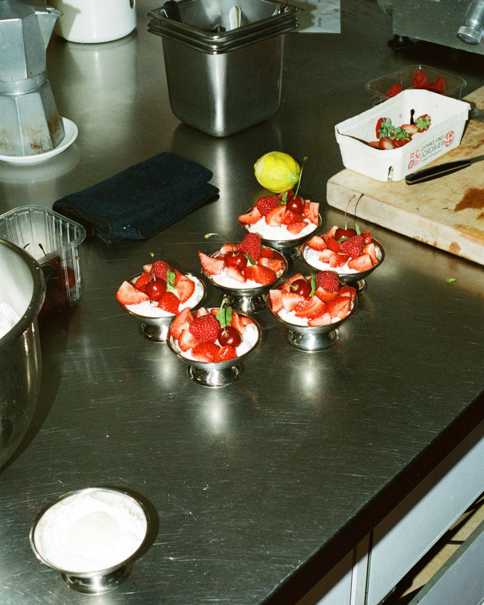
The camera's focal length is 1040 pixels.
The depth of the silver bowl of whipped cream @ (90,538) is 895 millimeters.
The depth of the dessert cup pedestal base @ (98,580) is 892 millimeters.
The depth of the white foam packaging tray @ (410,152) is 1293 millimeters.
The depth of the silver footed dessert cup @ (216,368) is 1037 millimeters.
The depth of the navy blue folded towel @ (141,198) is 1299 millimeters.
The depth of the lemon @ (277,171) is 1331 millimeters.
